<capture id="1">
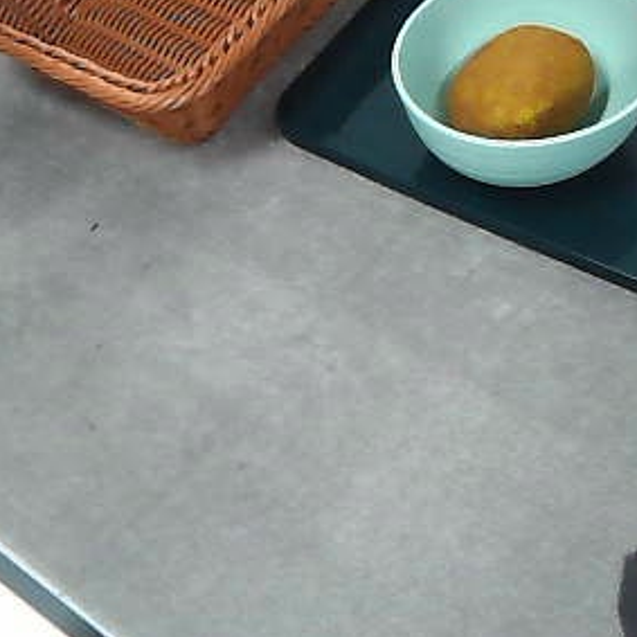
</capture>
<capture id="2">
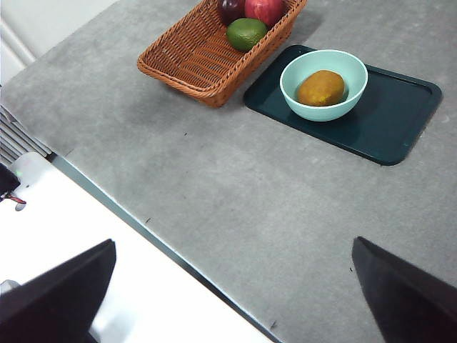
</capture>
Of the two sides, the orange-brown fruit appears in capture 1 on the right.
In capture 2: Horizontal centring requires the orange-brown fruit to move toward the left.
